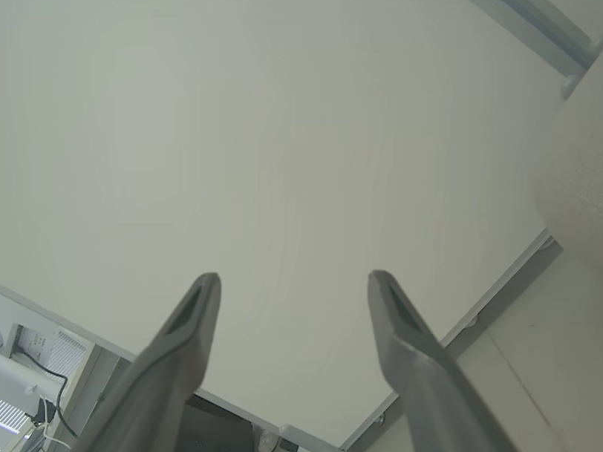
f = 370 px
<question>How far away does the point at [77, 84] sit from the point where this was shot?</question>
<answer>25.2 inches</answer>
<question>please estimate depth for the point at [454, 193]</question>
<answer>27.4 inches</answer>
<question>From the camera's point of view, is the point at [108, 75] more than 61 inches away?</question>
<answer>nope</answer>
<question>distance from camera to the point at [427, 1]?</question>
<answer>23.5 inches</answer>
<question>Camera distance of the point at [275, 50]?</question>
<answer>24.6 inches</answer>
